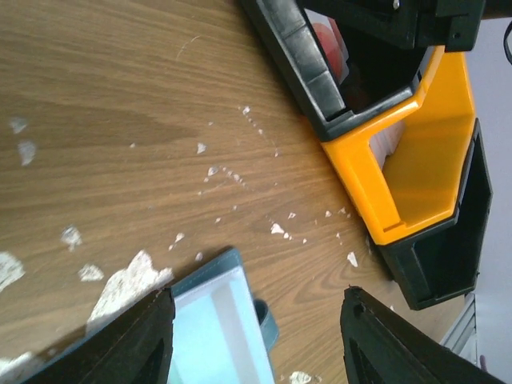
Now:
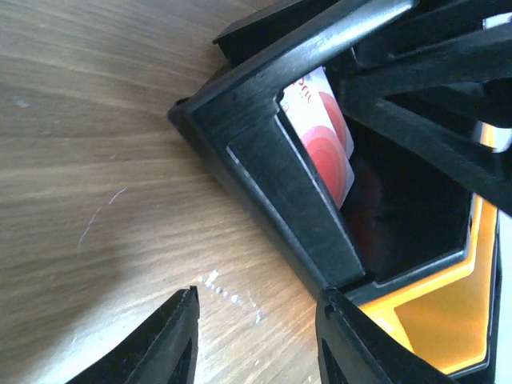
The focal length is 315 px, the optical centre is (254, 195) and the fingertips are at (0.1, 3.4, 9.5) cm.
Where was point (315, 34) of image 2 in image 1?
out of view
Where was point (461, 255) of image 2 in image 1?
[409, 92]
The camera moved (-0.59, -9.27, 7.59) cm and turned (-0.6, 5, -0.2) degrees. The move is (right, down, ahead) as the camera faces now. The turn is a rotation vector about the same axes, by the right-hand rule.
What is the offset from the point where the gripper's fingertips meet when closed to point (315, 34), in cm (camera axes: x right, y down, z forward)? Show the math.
Same point in image 1: out of view, so can't triangulate
Depth: about 8.6 cm
Right of the camera = (x - centre x) * depth / focal length = (315 - 254) * 8.6 / 315 = 1.7 cm
Down from the camera = (y - centre y) * depth / focal length = (34 - 195) * 8.6 / 315 = -4.4 cm
From the fingertips = (right, down, depth) - fingertips = (1.7, -4.4, 8.6) - (0.1, 3.4, 9.5) = (1.6, -7.8, -0.9) cm
Between the fingers? no
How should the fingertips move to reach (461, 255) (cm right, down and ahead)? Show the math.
Same point in image 1: (409, 92)
Lens distortion: small
With the camera's turn undone = (409, 92) rotated by (0.6, -5, 0.2) degrees = (377, 93)
Shift in y = 93 - 255 = -162 px
Pixels from centre = 93 - 195 = -102 px
Depth = (focal length * move down - pixels from centre * move ahead) / shift = (315 * (-9.27) - (-102) * 7.59) / (-162) = (-2920.05 - (-774.18)) / (-162) = -2145.87 / (-162) = 13.2 cm
Right of the camera = (x - centre x) * depth / focal length = (461 - 254) * 13.2 / 315 = 8.7 cm
Down from the camera = (y - centre y) * depth / focal length = (255 - 195) * 13.2 / 315 = 2.5 cm
From the fingertips = (right, down, depth) - fingertips = (8.7, 2.5, 13.2) - (0.1, 3.4, 9.5) = (8.6, -0.9, 3.7) cm
Between the fingers? no
